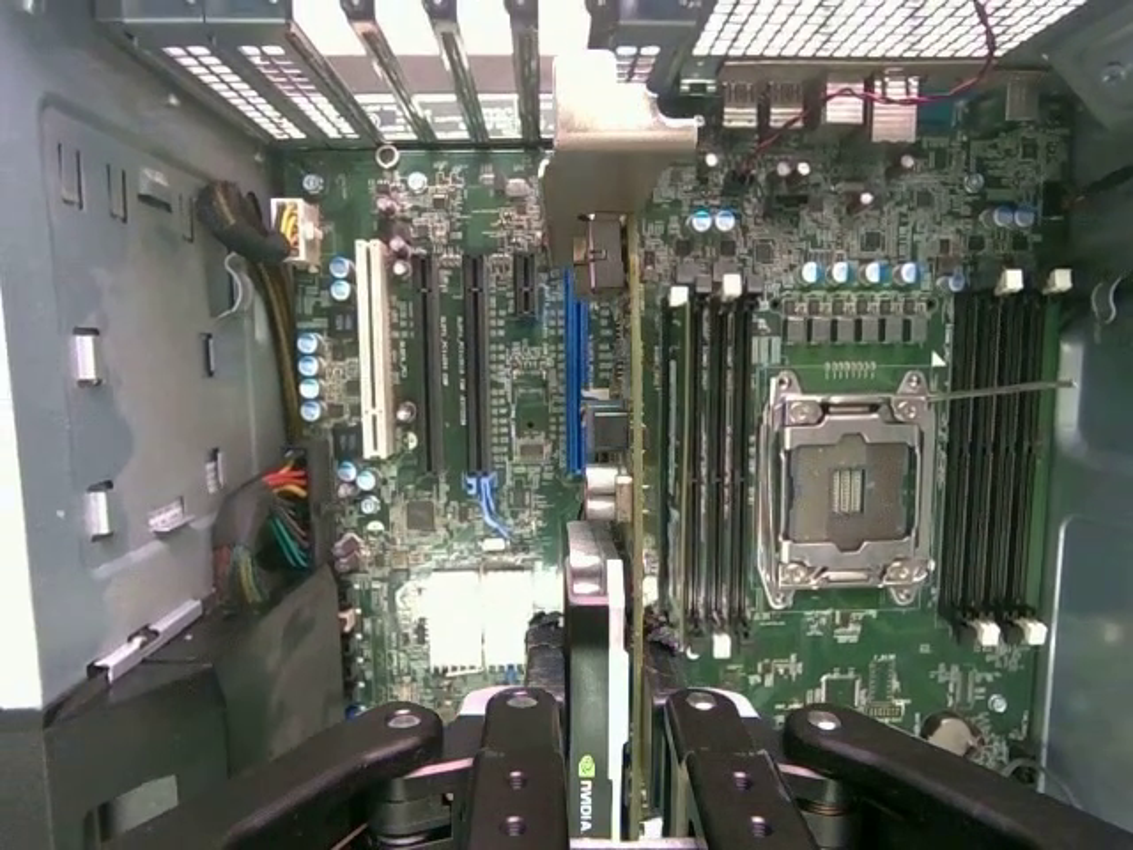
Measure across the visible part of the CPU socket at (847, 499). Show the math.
Actual span ≈ 8.3 cm
Opposite edges: (847, 395), (847, 587)
Span in pixels = 587 - 395 = 192 px
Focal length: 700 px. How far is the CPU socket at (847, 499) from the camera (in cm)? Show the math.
Depth = focal length · actual span / span in pixels = 700 · 8.3 / 192 = 30.3 cm
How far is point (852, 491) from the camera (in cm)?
29.7
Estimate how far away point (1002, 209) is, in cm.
28.3
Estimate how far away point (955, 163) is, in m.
0.286
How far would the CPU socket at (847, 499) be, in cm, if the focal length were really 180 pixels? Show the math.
Depth = focal length · actual span / span in pixels = 180 · 8.3 / 192 = 7.8 cm
